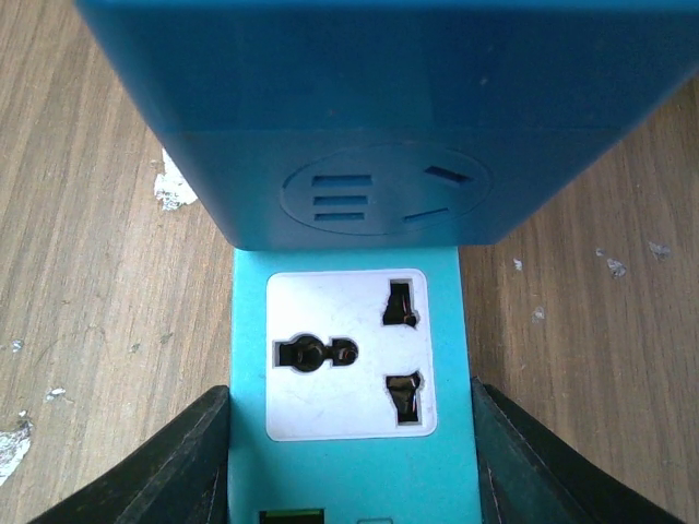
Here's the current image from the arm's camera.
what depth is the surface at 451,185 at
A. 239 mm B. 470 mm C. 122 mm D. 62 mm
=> D. 62 mm
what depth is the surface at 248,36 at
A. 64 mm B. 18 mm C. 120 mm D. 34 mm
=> D. 34 mm
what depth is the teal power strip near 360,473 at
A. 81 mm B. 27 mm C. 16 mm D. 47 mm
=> A. 81 mm
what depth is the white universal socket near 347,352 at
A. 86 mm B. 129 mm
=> A. 86 mm
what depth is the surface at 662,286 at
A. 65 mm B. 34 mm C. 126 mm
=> C. 126 mm
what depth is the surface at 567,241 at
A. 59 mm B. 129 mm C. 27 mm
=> B. 129 mm
